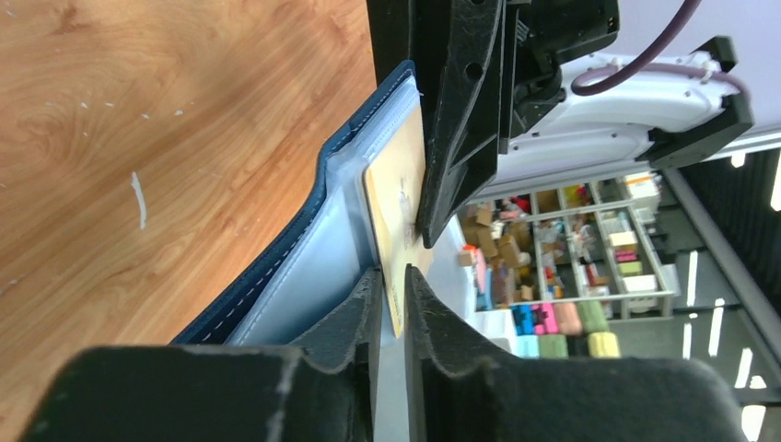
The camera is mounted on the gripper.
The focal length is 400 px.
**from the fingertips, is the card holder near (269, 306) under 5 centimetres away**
no

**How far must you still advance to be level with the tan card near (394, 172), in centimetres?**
2.7 centimetres

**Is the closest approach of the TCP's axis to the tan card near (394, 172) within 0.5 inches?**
no

